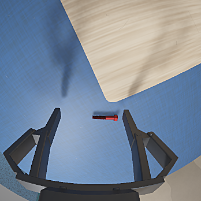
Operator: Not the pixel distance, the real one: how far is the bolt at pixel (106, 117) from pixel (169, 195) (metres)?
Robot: Roughly 0.447 metres.
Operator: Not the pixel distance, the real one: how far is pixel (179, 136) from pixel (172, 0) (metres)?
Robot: Roughly 0.262 metres.
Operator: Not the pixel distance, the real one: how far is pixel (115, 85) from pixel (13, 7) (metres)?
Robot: Roughly 0.180 metres.
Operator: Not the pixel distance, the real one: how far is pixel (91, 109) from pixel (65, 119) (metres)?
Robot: Roughly 0.045 metres.
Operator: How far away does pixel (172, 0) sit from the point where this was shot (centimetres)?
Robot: Roughly 11.0 centimetres.
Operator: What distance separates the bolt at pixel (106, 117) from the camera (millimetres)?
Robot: Roughly 183 millimetres.
